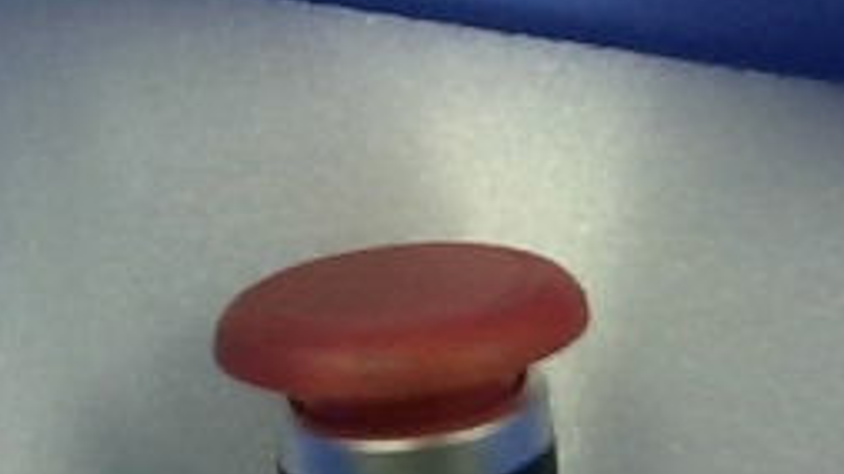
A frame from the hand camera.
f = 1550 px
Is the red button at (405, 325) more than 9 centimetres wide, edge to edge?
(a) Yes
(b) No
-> b
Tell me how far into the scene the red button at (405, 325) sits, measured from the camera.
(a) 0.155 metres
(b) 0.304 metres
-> a
